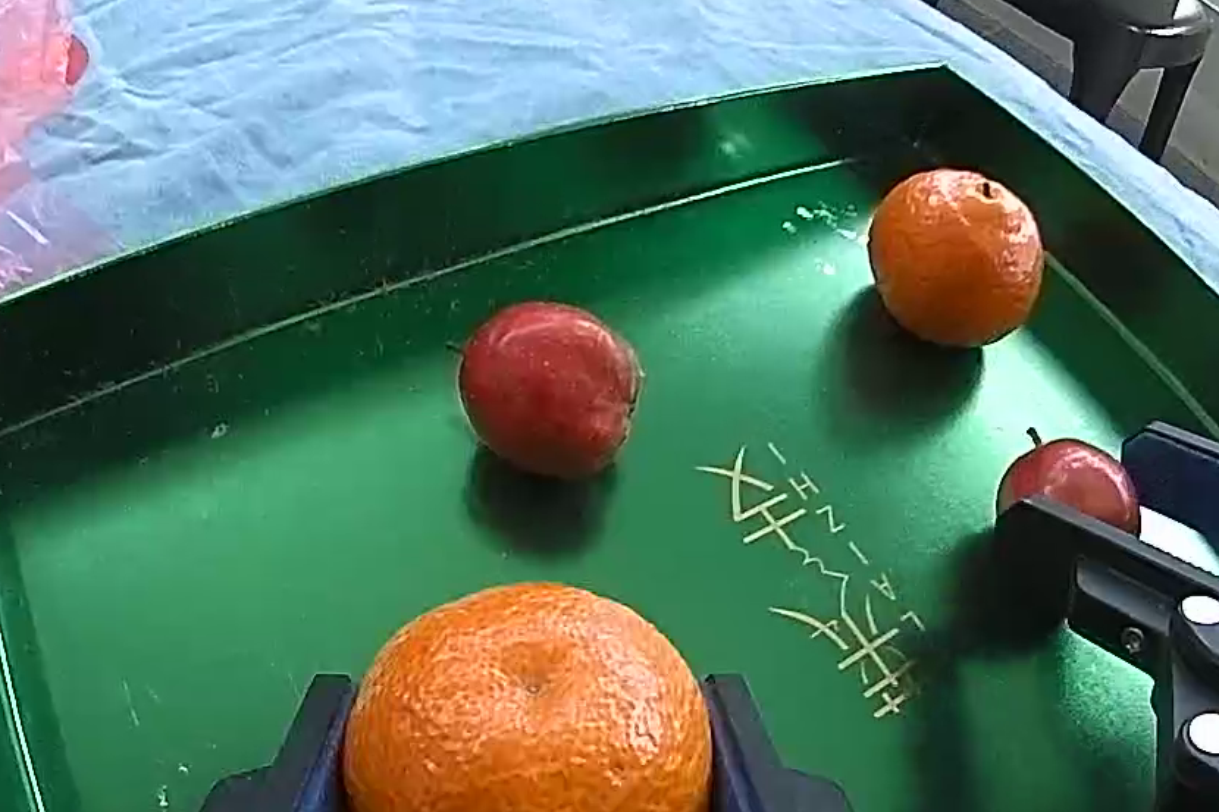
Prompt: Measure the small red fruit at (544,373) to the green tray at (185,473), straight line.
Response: 7.5 centimetres.

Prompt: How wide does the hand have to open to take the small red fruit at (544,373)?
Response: 3.2 centimetres.

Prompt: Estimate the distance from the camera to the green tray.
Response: 17.3 centimetres.

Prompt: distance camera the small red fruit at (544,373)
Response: 15.8 centimetres.

